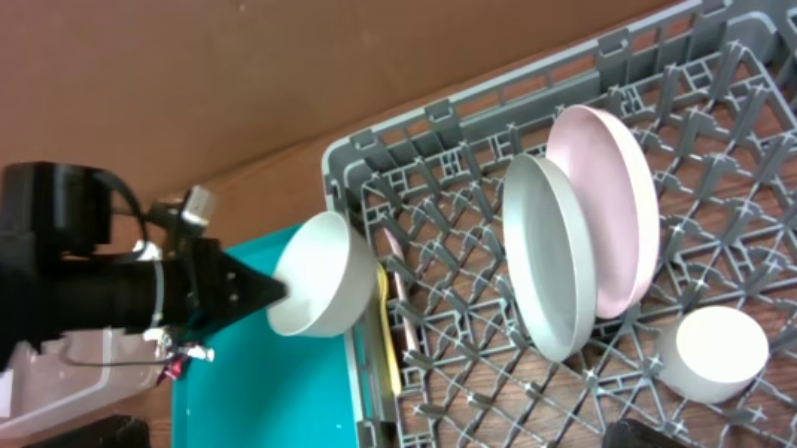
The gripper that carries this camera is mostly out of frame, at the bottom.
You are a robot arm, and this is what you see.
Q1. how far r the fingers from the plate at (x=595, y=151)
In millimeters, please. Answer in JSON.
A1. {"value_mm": 399}

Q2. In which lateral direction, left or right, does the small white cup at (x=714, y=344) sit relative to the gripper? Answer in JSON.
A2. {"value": "right"}

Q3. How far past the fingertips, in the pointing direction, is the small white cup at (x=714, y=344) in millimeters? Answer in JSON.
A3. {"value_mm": 230}

